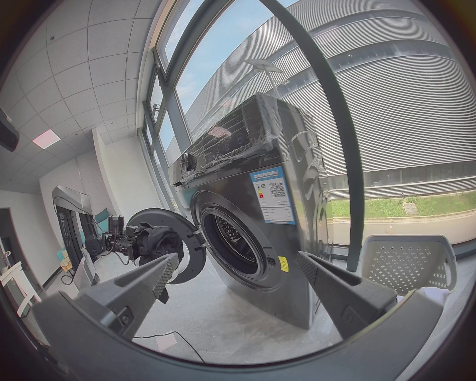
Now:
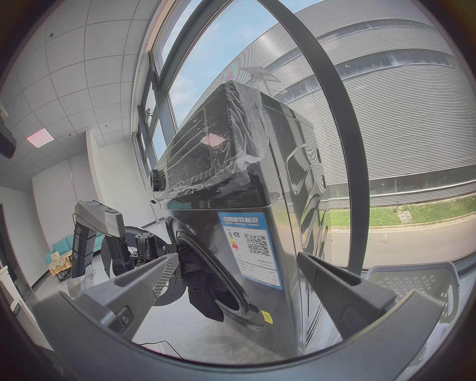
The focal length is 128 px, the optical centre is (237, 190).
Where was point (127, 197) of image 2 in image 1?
[136, 191]
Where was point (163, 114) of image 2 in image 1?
[171, 109]
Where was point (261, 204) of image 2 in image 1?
[279, 161]
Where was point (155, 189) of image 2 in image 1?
[188, 168]
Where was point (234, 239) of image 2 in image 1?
[261, 190]
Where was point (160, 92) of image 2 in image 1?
[167, 87]
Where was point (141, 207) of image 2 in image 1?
[151, 198]
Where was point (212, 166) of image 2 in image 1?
[250, 141]
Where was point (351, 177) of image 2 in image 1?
[346, 158]
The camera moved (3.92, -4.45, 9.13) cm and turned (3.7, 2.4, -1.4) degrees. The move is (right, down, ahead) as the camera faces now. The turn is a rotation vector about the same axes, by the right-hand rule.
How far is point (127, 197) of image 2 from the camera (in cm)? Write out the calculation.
Same point in image 1: (136, 191)
Lens distortion: too large to triangulate
Depth by eye ≈ 326.7 cm
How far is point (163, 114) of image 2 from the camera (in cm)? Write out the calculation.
Same point in image 1: (171, 109)
Lens distortion: too large to triangulate
Depth by eye ≈ 138.1 cm
